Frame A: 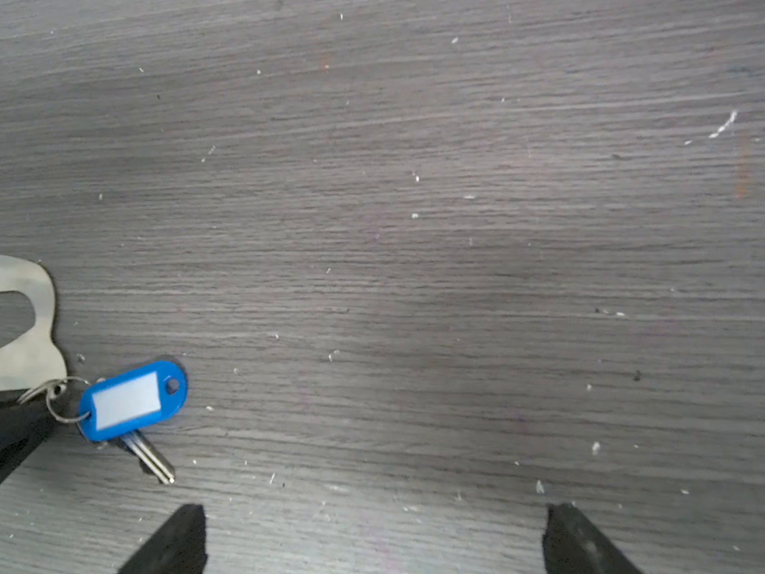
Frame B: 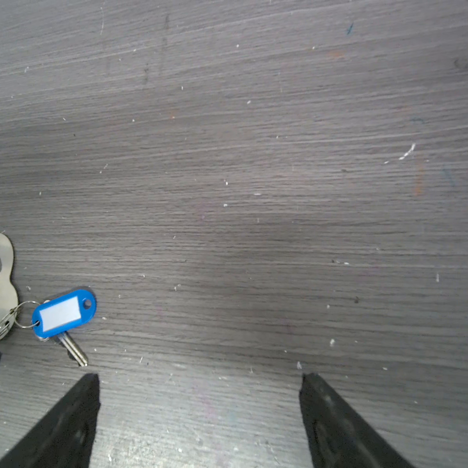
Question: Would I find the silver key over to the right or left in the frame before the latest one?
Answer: left

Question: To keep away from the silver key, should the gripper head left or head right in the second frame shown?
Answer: right

